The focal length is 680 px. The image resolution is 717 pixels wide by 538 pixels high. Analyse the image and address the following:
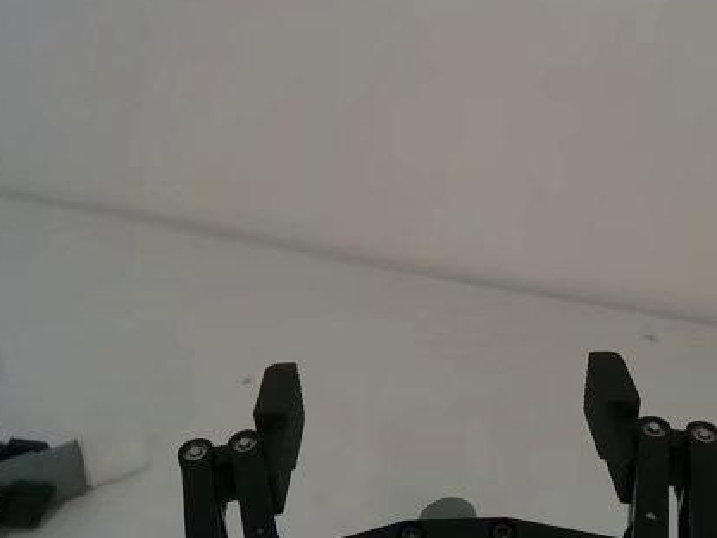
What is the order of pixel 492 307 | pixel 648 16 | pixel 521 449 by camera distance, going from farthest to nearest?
1. pixel 492 307
2. pixel 648 16
3. pixel 521 449

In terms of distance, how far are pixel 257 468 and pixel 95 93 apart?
19.58 inches

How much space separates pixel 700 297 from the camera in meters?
0.495

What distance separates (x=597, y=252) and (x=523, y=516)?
251 mm

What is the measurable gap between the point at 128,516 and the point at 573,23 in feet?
1.247

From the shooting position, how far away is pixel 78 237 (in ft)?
1.831

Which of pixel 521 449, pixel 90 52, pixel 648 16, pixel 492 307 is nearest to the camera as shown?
pixel 521 449

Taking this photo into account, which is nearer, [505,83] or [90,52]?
[505,83]

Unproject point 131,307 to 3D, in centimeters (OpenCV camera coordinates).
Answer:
(-15.4, 2.6, 47.8)

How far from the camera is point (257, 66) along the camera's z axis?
512 millimetres

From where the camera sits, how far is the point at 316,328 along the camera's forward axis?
1.481ft

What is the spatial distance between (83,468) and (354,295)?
21.3cm

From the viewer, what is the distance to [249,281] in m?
0.507

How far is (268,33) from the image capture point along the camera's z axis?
1.627ft

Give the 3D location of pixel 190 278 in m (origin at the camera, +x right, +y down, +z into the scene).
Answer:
(-0.122, 0.006, 0.509)

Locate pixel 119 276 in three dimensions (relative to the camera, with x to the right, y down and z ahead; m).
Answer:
(-0.173, 0.005, 0.510)

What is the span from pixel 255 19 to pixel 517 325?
28.8 cm

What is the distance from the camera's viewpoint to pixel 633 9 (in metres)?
0.409

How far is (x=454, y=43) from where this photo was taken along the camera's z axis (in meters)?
0.455

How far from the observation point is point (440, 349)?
430mm

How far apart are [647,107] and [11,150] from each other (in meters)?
0.531

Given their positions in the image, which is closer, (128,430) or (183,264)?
(128,430)

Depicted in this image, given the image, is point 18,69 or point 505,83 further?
point 18,69
